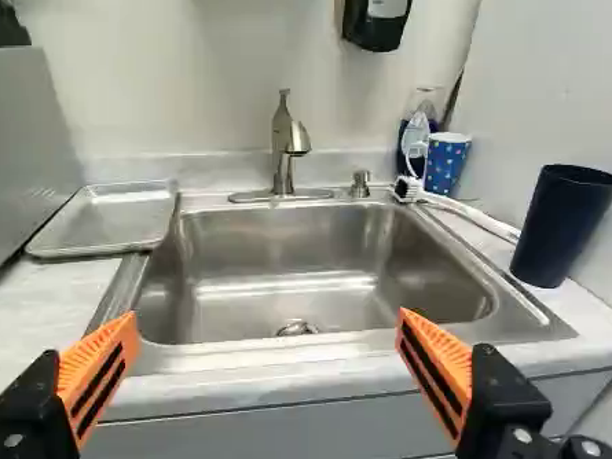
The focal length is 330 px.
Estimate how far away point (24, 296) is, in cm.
48.6
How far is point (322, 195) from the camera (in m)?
0.81
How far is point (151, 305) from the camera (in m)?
0.52
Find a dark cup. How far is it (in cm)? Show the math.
Location: (563, 226)
Edge pixels: (544, 288), (584, 167)
Span in pixels = sqrt((584 - 544)**2 + (288 - 167)**2) = 127 px
Physical span ~ 18.3 cm
Depth = focal length * physical span / span in pixels = 330 * 18.3 / 127 = 47.6 cm
